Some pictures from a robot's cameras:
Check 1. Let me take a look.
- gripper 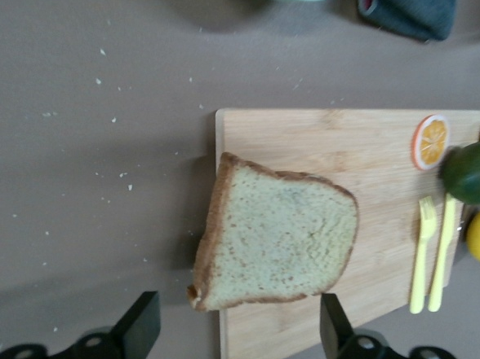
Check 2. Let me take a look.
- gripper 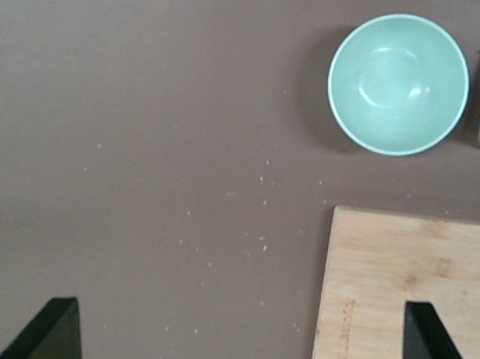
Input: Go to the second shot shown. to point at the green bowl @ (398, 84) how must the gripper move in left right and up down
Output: 0.120 m right, 0.047 m up
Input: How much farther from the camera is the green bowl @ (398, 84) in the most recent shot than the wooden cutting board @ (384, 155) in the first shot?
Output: 0.202 m
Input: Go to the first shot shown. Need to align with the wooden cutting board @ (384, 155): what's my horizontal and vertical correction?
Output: 0.129 m right, 0.075 m up
